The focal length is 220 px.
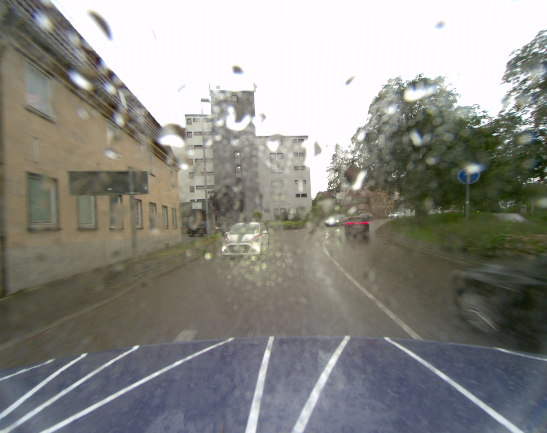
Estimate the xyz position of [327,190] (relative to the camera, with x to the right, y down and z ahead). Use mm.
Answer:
(17566, -8430, 72467)

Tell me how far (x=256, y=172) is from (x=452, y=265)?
39.0m

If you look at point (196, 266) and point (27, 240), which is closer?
point (27, 240)

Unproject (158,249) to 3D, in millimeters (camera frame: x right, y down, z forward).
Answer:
(-6925, 2012, 13448)

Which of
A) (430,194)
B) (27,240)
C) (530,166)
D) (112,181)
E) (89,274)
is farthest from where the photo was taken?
(430,194)

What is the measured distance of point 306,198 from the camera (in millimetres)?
45275

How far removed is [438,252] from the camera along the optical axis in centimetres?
865

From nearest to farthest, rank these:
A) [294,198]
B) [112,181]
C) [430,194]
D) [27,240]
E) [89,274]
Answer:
1. [27,240]
2. [112,181]
3. [89,274]
4. [430,194]
5. [294,198]

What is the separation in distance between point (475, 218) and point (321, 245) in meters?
25.9

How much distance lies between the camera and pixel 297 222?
3000cm

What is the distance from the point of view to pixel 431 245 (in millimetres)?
9865

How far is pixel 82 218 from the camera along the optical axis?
7.79 m

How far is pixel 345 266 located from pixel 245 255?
382 cm

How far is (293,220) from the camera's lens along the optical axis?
33497 millimetres

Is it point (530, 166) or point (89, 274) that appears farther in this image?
point (530, 166)

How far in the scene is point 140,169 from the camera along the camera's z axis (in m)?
11.9

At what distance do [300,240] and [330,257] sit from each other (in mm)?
7109

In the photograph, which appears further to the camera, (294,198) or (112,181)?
(294,198)

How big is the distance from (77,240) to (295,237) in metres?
14.8

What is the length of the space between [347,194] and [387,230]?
4301cm

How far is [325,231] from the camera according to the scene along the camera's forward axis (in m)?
23.7

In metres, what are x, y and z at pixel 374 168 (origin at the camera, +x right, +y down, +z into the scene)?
(8.90, -4.21, 20.00)

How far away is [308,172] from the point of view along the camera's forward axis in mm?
45594
